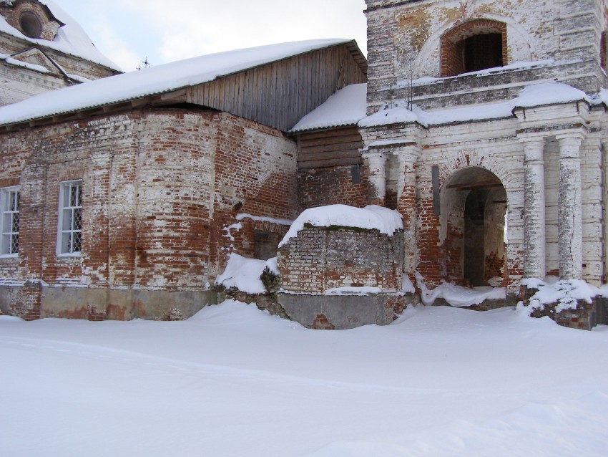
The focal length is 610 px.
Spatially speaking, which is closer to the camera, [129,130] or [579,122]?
[579,122]

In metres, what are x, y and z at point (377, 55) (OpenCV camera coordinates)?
(1.55, -3.65, 12.80)

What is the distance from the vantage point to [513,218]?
11016mm

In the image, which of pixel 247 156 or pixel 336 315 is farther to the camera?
pixel 247 156

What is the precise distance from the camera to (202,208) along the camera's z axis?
38.9 ft

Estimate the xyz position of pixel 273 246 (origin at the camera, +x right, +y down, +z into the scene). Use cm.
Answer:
(-69, 40, 1384)

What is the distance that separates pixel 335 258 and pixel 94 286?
522cm

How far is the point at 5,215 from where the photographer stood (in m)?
15.0

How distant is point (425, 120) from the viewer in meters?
12.0

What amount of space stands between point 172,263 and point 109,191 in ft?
7.12

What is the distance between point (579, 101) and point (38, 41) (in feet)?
60.5

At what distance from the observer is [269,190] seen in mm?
13445

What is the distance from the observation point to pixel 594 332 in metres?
9.38

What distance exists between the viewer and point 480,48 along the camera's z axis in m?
14.9

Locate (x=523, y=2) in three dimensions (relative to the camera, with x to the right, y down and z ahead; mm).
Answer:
(4132, -4254, 11414)

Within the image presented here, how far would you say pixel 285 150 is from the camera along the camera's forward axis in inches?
551

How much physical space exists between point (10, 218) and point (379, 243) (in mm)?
9616

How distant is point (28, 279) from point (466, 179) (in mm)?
9978

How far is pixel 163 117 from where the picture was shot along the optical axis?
11914 millimetres

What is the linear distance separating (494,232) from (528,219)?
16.9 ft

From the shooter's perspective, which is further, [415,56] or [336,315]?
[415,56]
